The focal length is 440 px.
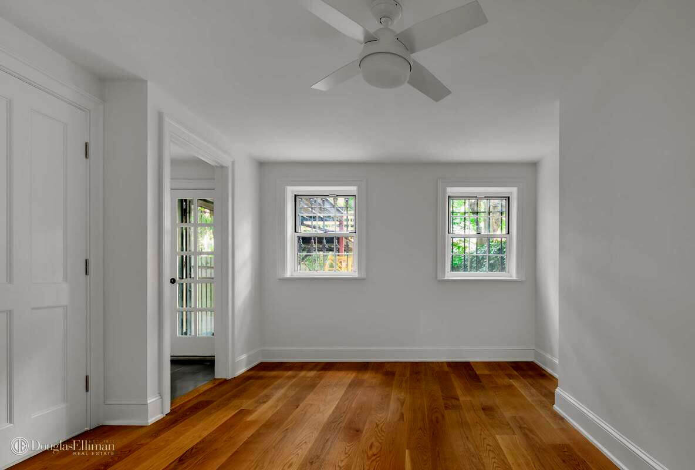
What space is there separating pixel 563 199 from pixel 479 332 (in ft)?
8.21

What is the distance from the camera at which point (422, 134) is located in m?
4.12

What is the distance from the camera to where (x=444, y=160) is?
5180 mm

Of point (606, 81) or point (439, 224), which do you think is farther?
point (439, 224)

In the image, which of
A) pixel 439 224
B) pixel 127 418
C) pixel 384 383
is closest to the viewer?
pixel 127 418

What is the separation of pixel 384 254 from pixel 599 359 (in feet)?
9.77

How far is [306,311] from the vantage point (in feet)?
17.4

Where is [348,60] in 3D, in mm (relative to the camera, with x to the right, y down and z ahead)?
(9, -1045, 2625)

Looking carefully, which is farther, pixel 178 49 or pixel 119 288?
pixel 119 288

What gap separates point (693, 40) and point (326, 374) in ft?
13.0

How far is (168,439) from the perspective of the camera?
2.78 meters

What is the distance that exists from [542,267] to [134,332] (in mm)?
4177

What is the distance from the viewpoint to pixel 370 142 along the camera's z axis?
4.40 m

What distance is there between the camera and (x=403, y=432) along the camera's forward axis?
2.95m

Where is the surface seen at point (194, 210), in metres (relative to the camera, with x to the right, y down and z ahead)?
(-1.91, -0.30, 5.43)

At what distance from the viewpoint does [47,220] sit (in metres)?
2.59

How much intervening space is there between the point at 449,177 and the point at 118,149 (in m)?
3.64

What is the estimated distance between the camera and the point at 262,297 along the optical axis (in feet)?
17.4

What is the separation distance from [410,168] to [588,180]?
108 inches

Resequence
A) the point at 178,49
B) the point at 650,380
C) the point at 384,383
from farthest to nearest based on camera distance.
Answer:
the point at 384,383
the point at 178,49
the point at 650,380

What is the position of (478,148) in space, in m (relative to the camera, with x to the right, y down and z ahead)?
(1.38, -0.91, 4.61)

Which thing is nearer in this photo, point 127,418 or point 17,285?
point 17,285

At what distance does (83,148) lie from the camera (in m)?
2.85
